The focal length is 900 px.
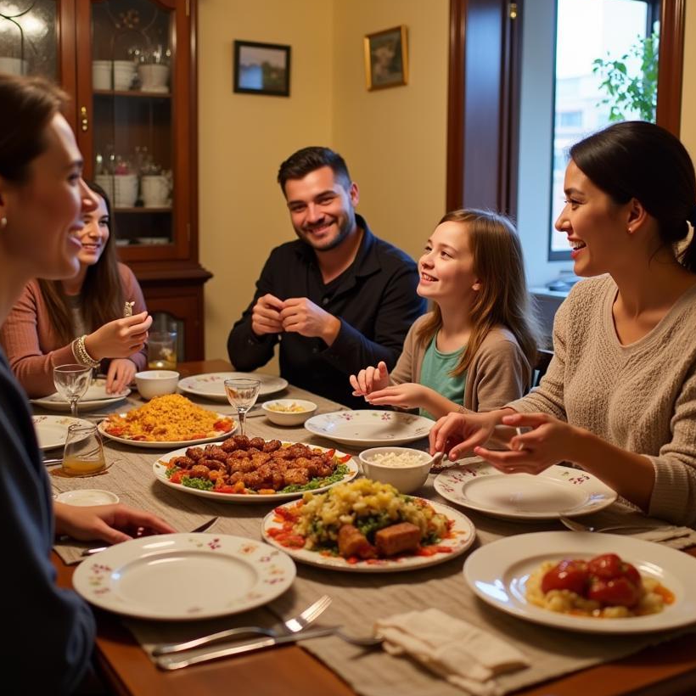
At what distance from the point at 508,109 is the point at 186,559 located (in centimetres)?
322

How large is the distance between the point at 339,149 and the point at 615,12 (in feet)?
5.25

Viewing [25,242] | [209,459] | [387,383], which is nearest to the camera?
[25,242]

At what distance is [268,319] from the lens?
2532 mm

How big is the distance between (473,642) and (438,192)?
3228mm

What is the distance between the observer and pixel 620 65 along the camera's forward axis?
435 centimetres

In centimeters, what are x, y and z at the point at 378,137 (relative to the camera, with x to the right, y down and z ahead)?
(15, -104, 444)

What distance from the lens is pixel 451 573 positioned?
4.09 feet

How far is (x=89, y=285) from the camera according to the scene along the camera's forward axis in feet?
8.73

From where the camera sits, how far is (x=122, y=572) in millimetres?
1196

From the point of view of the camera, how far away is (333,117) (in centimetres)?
481

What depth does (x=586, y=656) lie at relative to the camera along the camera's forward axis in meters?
1.03

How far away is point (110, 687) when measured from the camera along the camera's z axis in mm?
1027

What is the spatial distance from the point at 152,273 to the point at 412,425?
227 cm

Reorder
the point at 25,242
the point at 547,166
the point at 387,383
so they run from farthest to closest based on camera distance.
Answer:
the point at 547,166, the point at 387,383, the point at 25,242

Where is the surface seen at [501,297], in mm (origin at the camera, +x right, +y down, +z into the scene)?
(373, -123, 2203)

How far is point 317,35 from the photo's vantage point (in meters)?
4.72

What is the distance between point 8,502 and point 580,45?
14.0 ft

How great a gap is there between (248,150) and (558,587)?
3.78 metres

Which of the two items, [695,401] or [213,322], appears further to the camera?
[213,322]

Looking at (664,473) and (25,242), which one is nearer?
(25,242)

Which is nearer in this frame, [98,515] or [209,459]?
[98,515]

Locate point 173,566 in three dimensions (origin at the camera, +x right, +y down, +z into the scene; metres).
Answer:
(-0.24, 0.29, 1.23)
